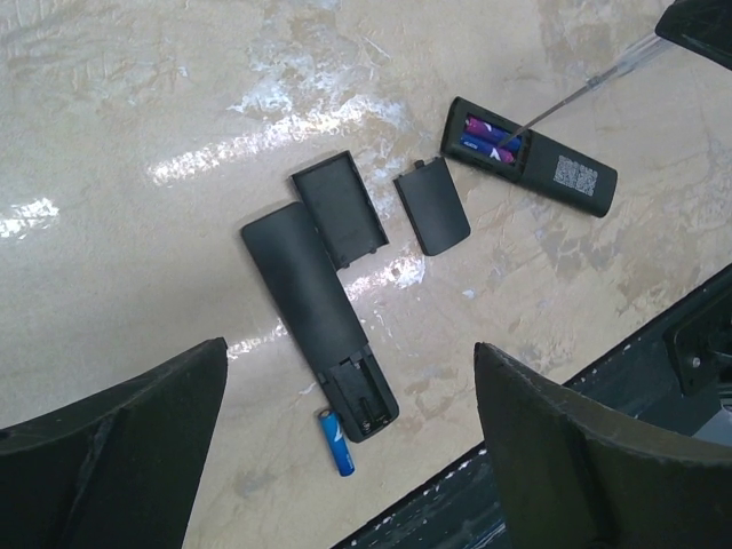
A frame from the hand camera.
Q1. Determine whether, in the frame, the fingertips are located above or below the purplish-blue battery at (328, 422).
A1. In the frame, the fingertips are above the purplish-blue battery at (328, 422).

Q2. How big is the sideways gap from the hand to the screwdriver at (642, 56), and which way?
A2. Probably 23.2 cm right.

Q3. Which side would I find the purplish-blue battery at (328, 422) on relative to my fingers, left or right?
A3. The purplish-blue battery at (328, 422)? left.

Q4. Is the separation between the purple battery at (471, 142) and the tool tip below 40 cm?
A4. yes

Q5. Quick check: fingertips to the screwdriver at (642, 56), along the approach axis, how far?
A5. I'd say 29.6 cm.

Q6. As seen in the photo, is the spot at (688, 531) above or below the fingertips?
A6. In the photo, the spot at (688, 531) is below the fingertips.

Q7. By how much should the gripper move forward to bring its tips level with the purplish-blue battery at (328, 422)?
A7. 3.3 cm in the pointing direction.

